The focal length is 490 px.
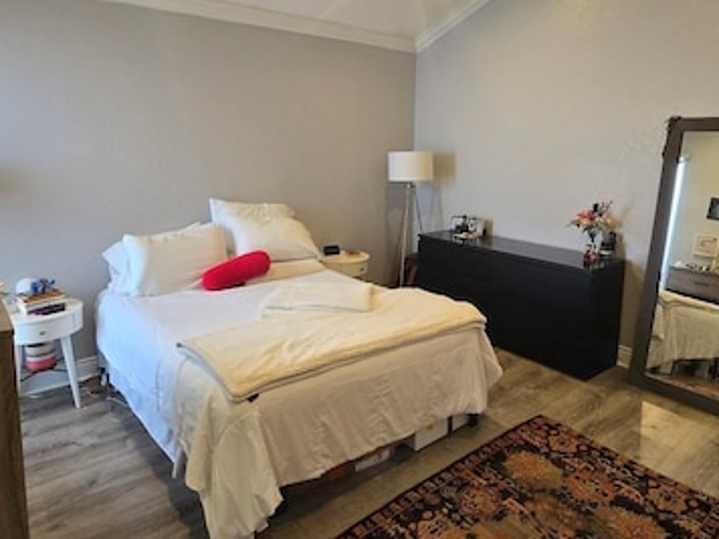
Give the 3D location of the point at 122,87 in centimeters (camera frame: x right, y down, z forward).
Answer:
(-143, -111, 286)

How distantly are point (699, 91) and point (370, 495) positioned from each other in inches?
108

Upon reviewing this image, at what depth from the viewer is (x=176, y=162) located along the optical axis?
10.4 ft

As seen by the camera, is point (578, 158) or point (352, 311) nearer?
point (352, 311)

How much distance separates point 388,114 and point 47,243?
270cm

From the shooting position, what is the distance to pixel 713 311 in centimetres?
278

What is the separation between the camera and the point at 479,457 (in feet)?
7.72

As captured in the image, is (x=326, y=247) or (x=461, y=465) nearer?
(x=461, y=465)

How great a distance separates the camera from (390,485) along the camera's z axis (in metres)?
2.18

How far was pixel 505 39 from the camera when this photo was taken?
3.46m

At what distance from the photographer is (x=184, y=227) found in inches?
129

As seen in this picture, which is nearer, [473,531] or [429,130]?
[473,531]

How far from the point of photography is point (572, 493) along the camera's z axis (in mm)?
2137

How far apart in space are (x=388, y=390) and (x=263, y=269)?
129 cm

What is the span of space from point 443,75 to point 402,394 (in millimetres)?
2904

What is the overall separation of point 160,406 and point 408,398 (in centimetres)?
102

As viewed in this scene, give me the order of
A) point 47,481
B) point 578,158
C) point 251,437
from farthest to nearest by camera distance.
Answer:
point 578,158
point 47,481
point 251,437

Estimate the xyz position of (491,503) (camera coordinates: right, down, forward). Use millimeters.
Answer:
(535, 923, 2078)

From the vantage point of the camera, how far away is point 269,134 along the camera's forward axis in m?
3.50

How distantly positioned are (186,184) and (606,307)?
283 centimetres

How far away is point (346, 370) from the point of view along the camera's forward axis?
1958 mm

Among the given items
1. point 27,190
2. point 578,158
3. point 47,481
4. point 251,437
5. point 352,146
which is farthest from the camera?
point 352,146

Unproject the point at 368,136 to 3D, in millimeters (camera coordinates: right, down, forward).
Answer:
(80, -1155, 4035)
